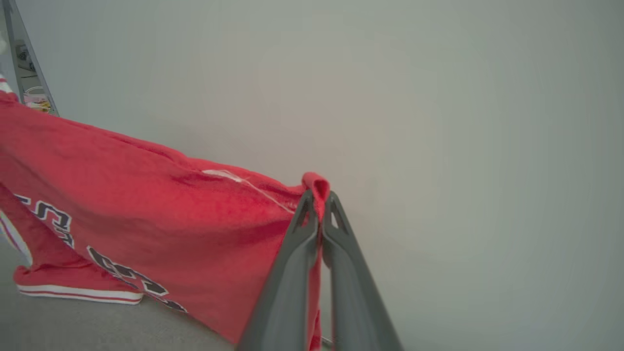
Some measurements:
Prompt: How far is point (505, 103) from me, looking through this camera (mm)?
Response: 224 mm

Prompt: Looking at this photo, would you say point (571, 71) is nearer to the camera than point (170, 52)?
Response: yes

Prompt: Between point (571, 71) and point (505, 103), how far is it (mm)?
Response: 58 mm

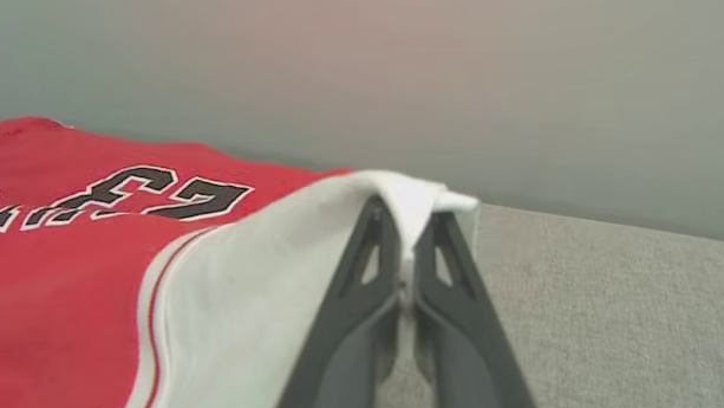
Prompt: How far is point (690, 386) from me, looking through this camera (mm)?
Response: 259 mm

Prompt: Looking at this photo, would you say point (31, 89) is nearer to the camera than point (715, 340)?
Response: no

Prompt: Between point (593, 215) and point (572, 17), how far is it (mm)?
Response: 202 mm

